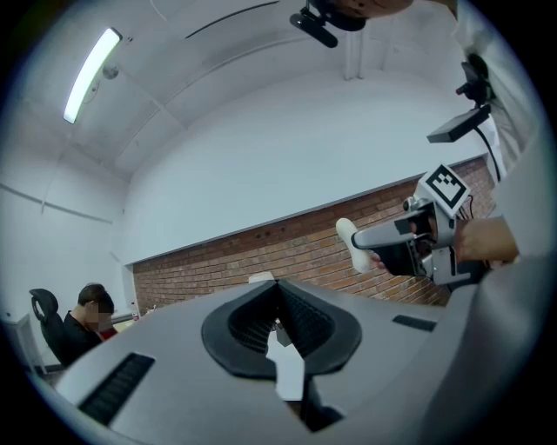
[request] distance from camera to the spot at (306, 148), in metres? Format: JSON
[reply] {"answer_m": 0.881}
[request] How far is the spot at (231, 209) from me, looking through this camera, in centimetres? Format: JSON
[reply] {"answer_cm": 91.5}
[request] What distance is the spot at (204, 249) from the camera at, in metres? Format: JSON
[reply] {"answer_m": 1.073}
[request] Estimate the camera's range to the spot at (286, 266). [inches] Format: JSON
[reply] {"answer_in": 34.4}
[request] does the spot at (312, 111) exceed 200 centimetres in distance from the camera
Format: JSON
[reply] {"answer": false}
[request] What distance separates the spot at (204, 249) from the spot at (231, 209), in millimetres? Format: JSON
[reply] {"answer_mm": 489}
